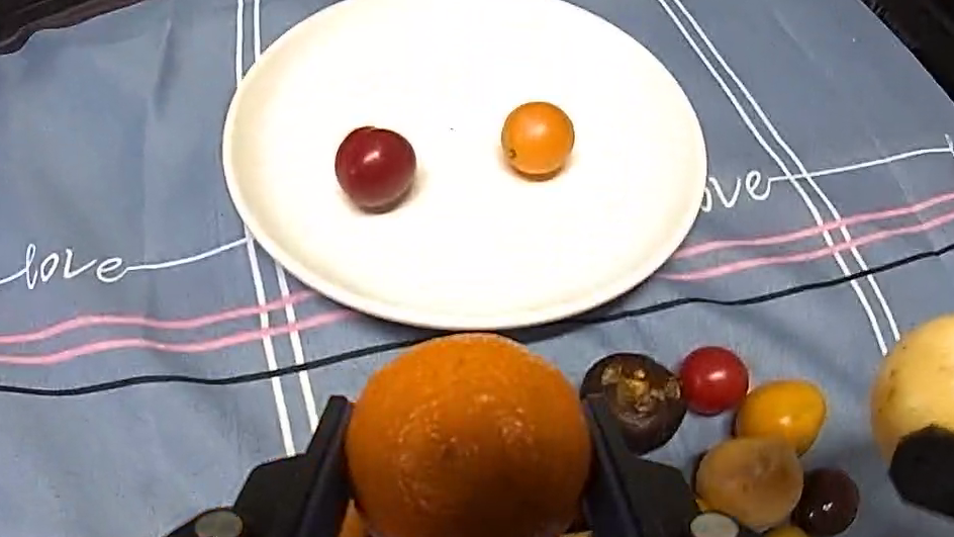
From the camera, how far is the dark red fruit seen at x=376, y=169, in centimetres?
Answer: roughly 28.7 centimetres
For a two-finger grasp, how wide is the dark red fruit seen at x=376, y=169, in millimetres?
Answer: roughly 39 millimetres
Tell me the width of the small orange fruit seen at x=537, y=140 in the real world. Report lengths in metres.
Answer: roughly 0.037 metres
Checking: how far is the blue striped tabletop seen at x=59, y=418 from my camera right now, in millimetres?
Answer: roughly 242 millimetres
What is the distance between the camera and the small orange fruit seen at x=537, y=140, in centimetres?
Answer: roughly 30.7 centimetres
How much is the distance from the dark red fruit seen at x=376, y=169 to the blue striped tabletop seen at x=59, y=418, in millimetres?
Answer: roughly 197 millimetres
